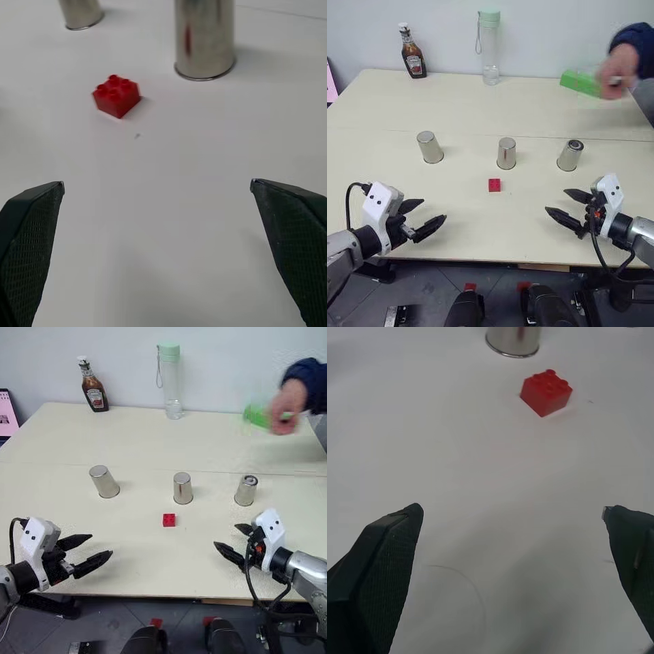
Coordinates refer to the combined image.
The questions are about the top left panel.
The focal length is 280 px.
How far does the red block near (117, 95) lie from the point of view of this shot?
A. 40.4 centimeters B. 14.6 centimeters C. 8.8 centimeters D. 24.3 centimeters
D
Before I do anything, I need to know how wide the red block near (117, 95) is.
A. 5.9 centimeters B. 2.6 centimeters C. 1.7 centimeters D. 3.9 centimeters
D
